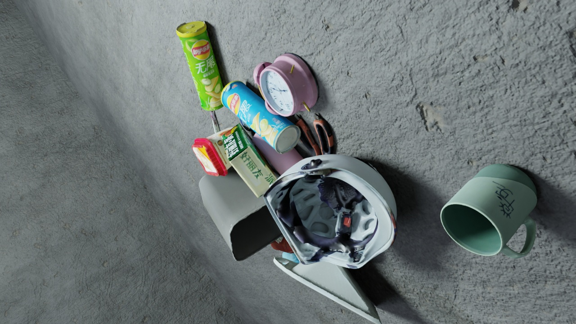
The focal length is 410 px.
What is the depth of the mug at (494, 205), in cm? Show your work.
Edges: (441, 208), (534, 208)
Physical span across the view: about 12.2 cm
Span in the image = 534 - 441 = 93 px
Distance from the camera = focal length * physical span / span in the image = 410 * 12.2 / 93 = 53.8 cm
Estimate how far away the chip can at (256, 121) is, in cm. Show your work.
Edges: (223, 87), (295, 145)
Physical span across the view: about 20.5 cm
Span in the image = sqrt((295 - 223)^2 + (145 - 87)^2) = 92 px
Distance from the camera = focal length * physical span / span in the image = 410 * 20.5 / 92 = 91.4 cm
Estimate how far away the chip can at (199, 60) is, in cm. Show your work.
Edges: (189, 22), (218, 109)
Physical span across the view: about 22.7 cm
Span in the image = sqrt((218 - 189)^2 + (109 - 22)^2) = 92 px
Distance from the camera = focal length * physical span / span in the image = 410 * 22.7 / 92 = 101.2 cm
